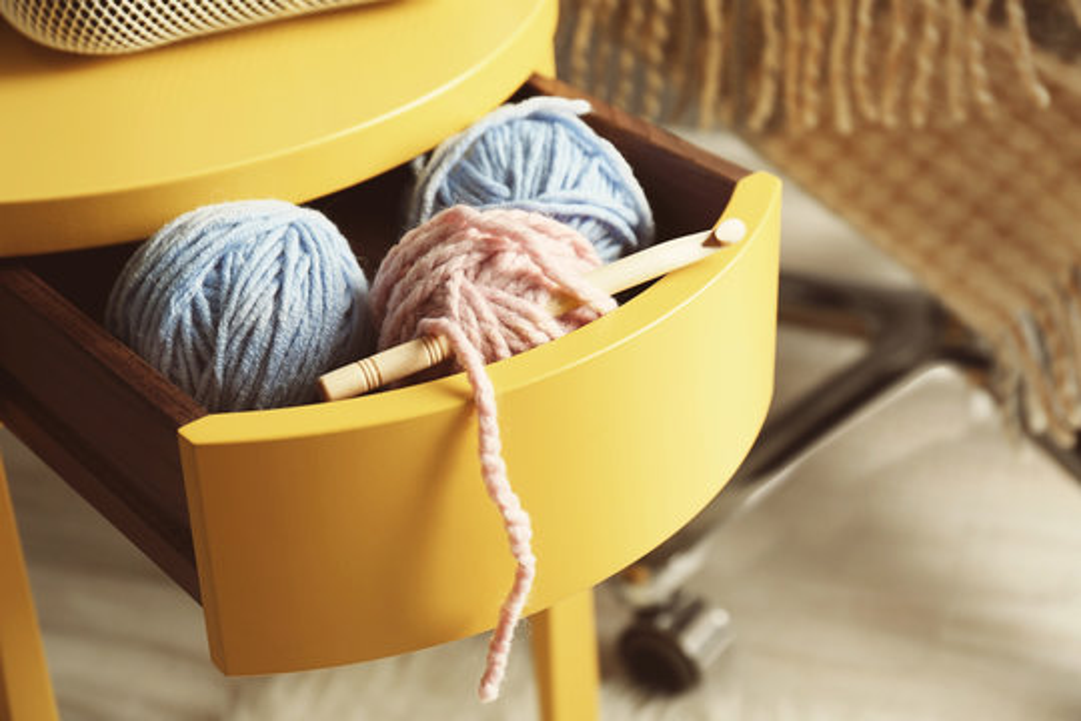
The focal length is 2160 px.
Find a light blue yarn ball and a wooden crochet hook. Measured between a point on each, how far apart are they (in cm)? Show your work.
Light blue yarn ball: at (243, 303), depth ~ 73.4 cm
Wooden crochet hook: at (603, 279), depth ~ 72.4 cm
Offset across the image ~ 12.3 cm
Depth offset = 73.4 - 72.4 = 1.0 cm
Distance = sqrt(offset across the image**2 + depth offset**2) = sqrt(12.3**2 + 1.0**2) = 12.3 cm
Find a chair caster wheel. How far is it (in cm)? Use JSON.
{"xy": [675, 643], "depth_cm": 113.4}
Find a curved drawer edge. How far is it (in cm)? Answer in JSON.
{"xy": [421, 499], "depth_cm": 67.6}
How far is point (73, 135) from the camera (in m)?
0.804
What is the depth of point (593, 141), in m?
0.804
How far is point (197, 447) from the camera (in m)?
0.654
